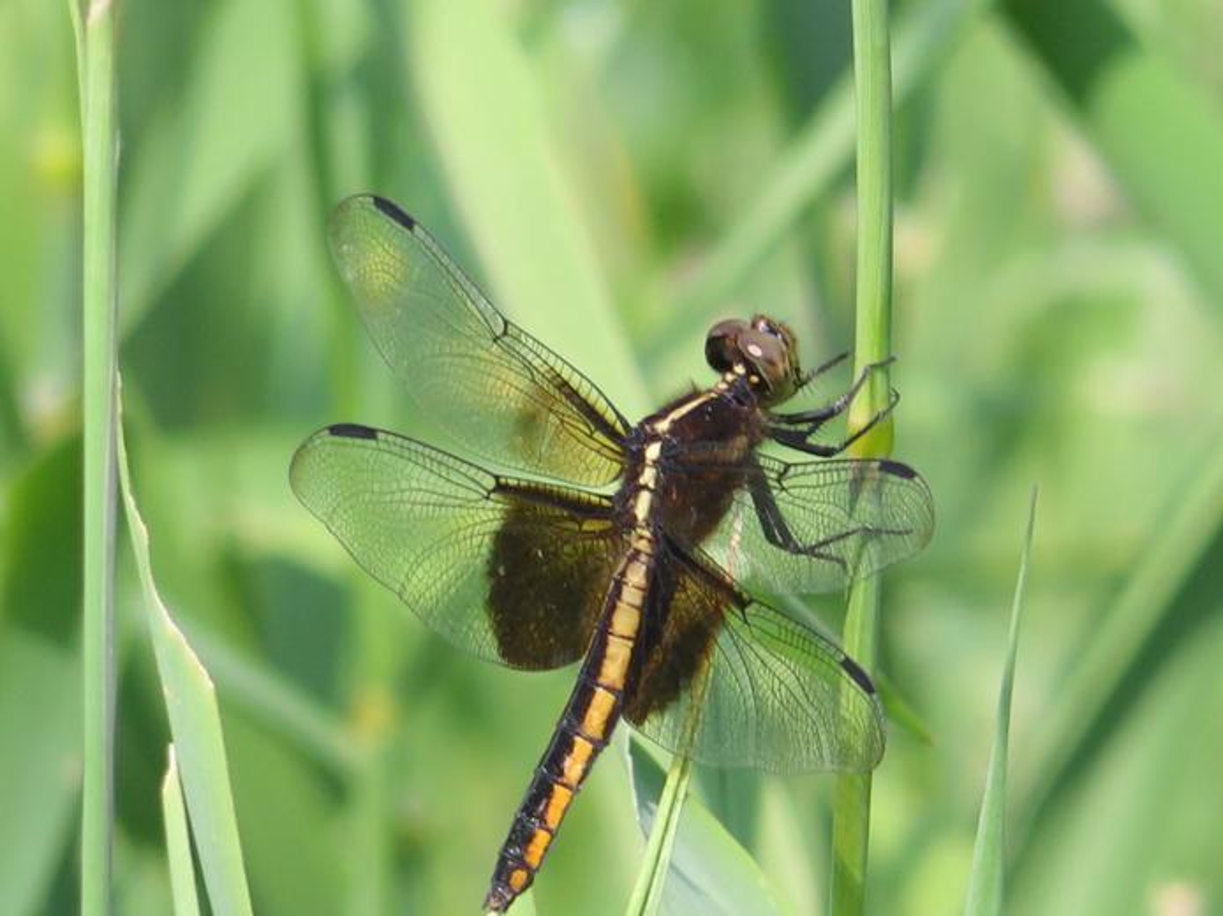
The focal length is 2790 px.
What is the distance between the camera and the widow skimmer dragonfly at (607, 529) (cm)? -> 18.8 cm.
